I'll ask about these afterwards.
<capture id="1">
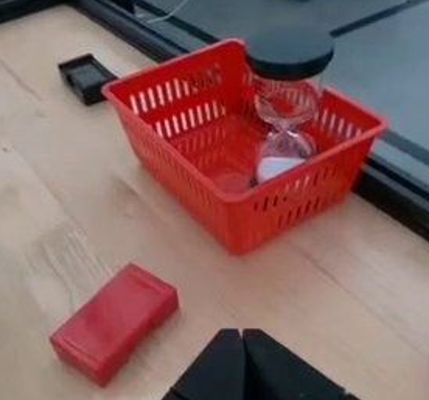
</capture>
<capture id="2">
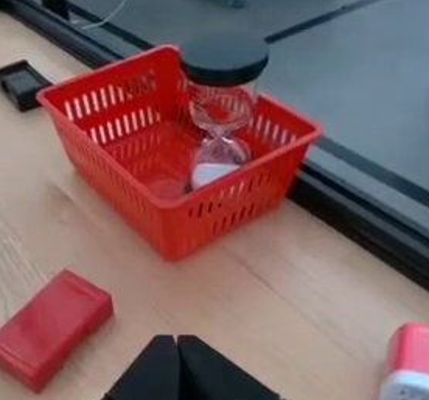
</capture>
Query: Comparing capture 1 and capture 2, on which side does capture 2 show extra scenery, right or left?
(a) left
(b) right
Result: b
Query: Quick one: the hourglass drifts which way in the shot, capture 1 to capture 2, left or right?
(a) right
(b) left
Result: b
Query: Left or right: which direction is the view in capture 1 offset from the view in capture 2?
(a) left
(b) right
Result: a
